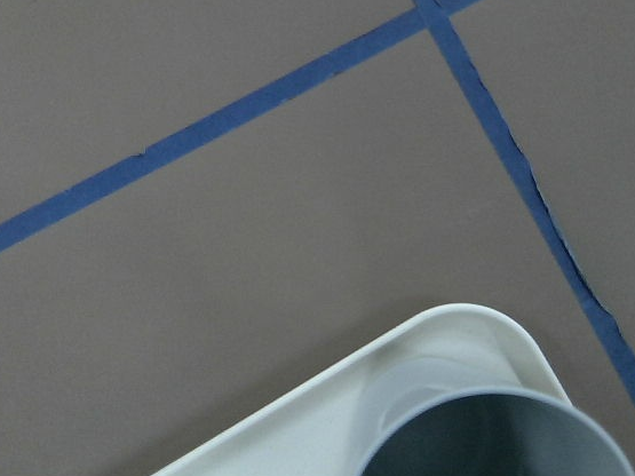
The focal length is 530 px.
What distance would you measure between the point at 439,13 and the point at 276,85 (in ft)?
0.24

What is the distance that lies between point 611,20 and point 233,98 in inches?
6.36

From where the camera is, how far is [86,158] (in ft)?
0.71

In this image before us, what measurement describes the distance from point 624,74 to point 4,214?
0.26 m

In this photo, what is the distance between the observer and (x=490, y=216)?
216mm

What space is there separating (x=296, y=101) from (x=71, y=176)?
0.10m

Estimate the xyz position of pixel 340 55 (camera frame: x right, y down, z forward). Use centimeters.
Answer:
(0.9, -7.5, 21.8)

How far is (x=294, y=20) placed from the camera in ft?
0.71

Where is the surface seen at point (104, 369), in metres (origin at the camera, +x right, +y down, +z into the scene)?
(-0.084, 0.052, 0.214)

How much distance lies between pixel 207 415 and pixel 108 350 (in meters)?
0.05

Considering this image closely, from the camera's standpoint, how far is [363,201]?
0.22 metres

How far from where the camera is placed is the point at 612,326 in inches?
8.53

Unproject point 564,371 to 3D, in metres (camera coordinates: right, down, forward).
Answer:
(0.101, 0.055, 0.216)

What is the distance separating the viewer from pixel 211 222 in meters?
0.22

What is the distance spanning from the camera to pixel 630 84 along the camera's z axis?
218 millimetres

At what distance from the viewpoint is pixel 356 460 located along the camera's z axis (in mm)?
213

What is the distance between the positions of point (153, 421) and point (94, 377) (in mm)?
29

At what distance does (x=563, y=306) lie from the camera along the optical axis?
8.50 inches
